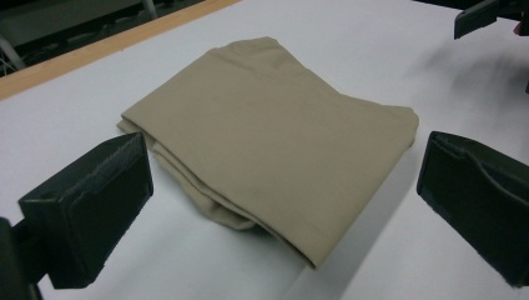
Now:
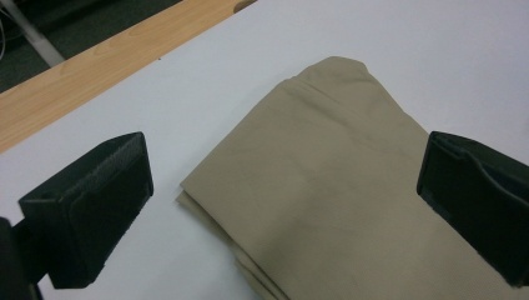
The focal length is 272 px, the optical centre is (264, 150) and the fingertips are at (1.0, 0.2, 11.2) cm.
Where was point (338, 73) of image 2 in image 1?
[255, 44]
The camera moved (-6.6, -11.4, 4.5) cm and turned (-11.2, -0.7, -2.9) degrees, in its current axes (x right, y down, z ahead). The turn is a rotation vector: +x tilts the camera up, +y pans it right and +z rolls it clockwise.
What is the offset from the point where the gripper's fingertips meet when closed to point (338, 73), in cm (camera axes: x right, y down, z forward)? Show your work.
In image 1: (255, 44)
Lens distortion: small
Without the rotation = (255, 44) rotated by (11.2, 0.7, 2.9) degrees = (265, -23)
Shift in y = -23 - 73 = -96 px
Pixels from centre = -23 - 150 = -173 px
Depth = (focal length × move down - pixels from centre × move ahead) / shift = (272 × (-11.4) - (-173) × 4.5) / (-96) = (-3100.8 - (-778.5)) / (-96) = -2322.3 / (-96) = 24.2 cm
Right of the camera = (x - centre x) × depth / focal length = (338 - 264) × 24.2 / 272 = 6.6 cm
Down from the camera = (y - centre y) × depth / focal length = (73 - 150) × 24.2 / 272 = -6.9 cm
Offset = (right, down, depth) - fingertips = (6.6, -6.9, 24.2) - (1.0, 0.2, 11.2) = (5.6, -7.1, 13.0) cm
Between the fingers? no
